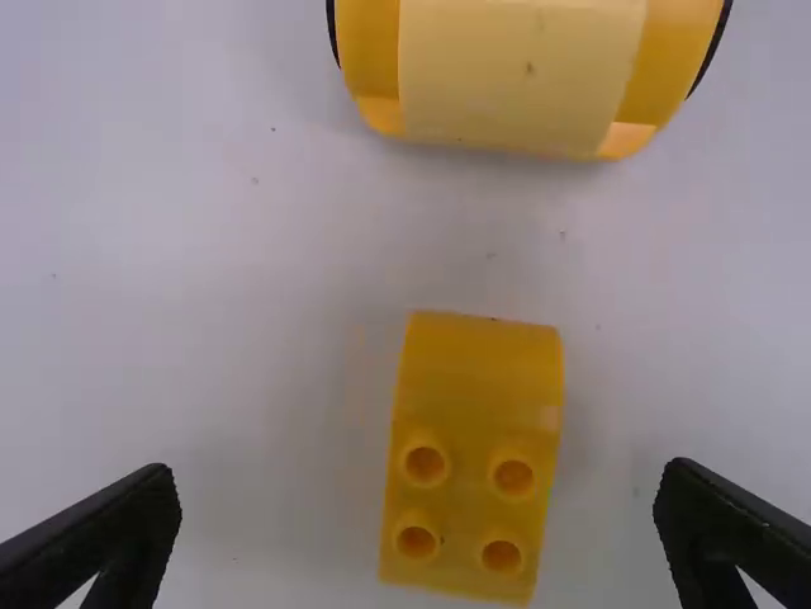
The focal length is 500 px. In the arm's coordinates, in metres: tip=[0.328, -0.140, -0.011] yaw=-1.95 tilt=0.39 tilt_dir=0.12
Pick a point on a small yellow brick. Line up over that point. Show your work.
Small yellow brick: at (472, 420)
Where the gripper would land: (418, 489)
Gap right in the picture ≈ 0.010 m
Gap up in the picture ≈ 0.015 m
Picture right, in the arm's axes = (cos(yaw), sin(yaw)) = (cos(-1.95), sin(-1.95)) = (-0.370, -0.929)
Picture up, in the arm's axes = (-sin(yaw), cos(yaw)) = (0.929, -0.370)
Move = gap right * picture right + gap up * picture up = 0.010 * (-0.370, -0.929) + 0.015 * (0.929, -0.370) = (0.010, -0.015) m
Goal = tip + move = (0.328, -0.140) + (0.010, -0.015) = (0.338, -0.155) m
Distance to move = sqrt(0.010^2 + (-0.015)^2) = 0.018 m
Lined up before the move (within 0.02 m)? 0.018 < 0.02, so yes
